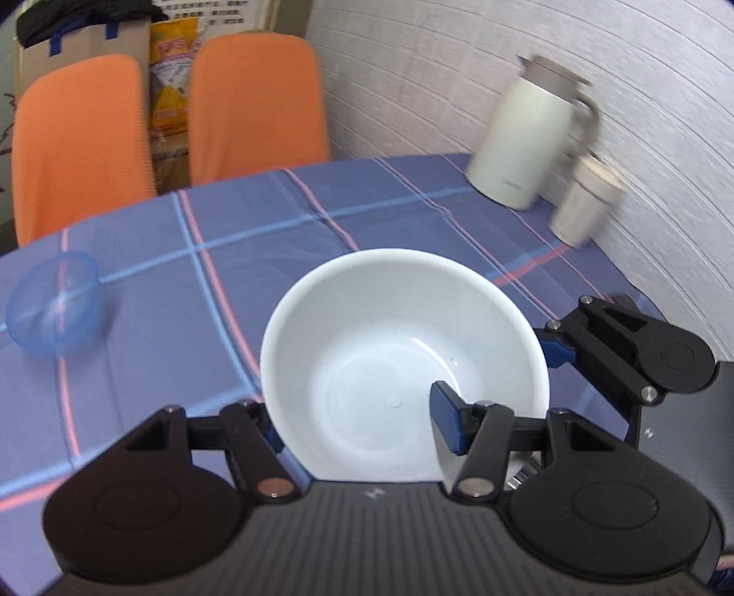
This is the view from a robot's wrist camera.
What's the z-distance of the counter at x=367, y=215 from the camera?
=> ~39.2 centimeters.
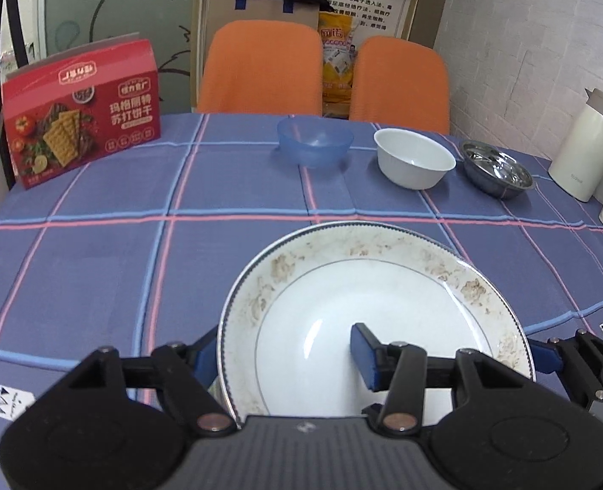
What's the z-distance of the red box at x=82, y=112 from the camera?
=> ~30.6 centimeters.
